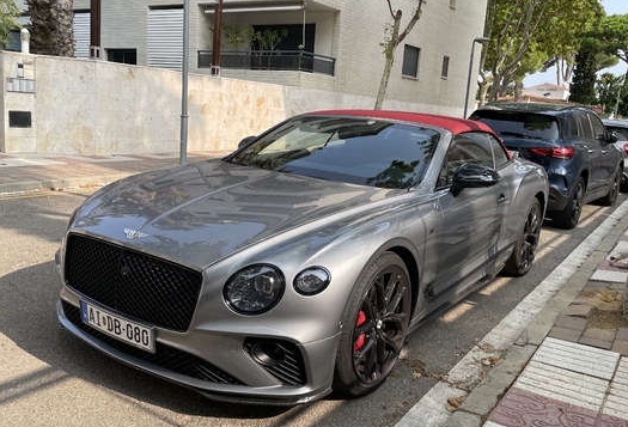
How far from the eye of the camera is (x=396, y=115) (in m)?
4.82

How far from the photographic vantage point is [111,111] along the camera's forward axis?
13.8 meters

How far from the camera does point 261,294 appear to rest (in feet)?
9.19

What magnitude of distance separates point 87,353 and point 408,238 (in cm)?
198

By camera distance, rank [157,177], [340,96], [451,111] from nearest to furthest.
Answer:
[157,177] → [340,96] → [451,111]

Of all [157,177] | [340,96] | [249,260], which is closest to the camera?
[249,260]

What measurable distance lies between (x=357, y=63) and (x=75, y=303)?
2104cm

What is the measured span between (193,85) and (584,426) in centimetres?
1397

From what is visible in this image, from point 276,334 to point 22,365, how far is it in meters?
1.61

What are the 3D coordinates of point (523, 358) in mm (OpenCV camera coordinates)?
(1349, 933, 3922)

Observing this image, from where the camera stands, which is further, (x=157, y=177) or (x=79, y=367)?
(x=157, y=177)

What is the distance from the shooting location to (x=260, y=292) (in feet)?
9.19

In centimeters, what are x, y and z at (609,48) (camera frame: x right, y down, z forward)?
(2756, -1539, 5720)

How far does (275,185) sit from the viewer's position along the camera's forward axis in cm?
385

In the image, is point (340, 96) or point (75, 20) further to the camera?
point (75, 20)

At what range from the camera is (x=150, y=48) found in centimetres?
2424

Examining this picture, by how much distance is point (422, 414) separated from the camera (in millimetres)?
3260

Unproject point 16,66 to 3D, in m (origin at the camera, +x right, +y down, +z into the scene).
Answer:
(-5.73, -2.83, 11.95)

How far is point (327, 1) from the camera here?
2132 cm

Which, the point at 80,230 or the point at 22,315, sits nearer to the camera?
the point at 80,230

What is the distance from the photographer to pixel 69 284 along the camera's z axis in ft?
11.1

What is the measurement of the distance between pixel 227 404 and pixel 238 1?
2116 centimetres

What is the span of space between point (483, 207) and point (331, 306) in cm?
217
